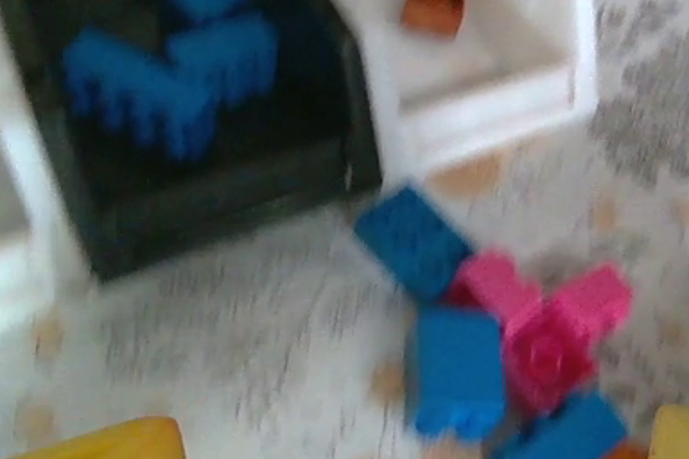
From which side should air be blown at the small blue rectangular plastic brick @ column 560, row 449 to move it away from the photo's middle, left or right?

Left

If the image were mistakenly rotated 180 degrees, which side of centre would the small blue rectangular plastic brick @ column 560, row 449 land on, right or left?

Left

